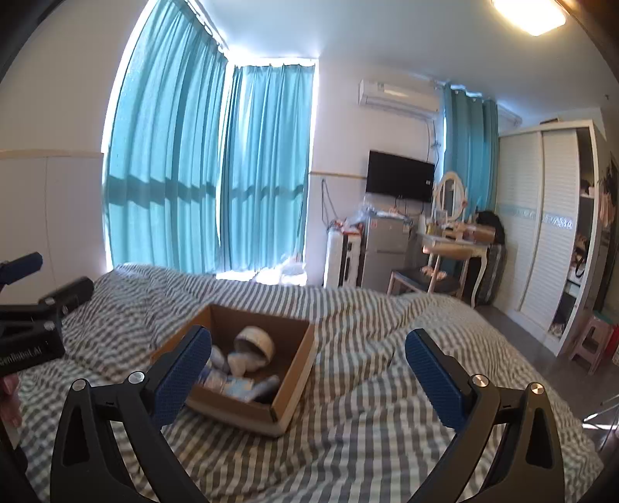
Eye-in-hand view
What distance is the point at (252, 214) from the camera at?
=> Approx. 96.6 in
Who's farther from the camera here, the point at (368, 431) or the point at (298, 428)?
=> The point at (298, 428)
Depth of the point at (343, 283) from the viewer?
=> Approx. 83.4 in
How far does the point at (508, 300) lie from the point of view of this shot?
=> Approx. 75.9 in
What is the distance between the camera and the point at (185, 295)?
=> Approx. 26.3 in
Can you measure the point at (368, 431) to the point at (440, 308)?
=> Approx. 21.4 in
